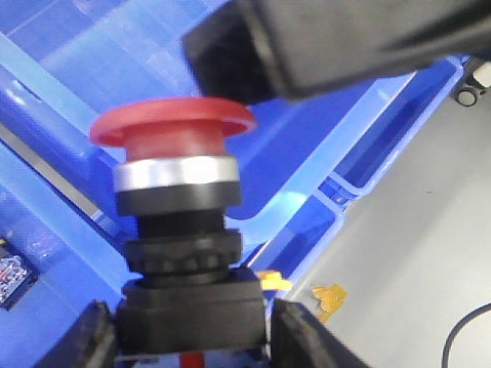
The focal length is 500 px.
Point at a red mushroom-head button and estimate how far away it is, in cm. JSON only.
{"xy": [171, 122], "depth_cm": 10.2}
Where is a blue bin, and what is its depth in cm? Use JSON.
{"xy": [17, 185], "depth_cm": 26.1}
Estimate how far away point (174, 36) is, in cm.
50.9
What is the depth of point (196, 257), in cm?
10.4
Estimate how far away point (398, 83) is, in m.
0.356
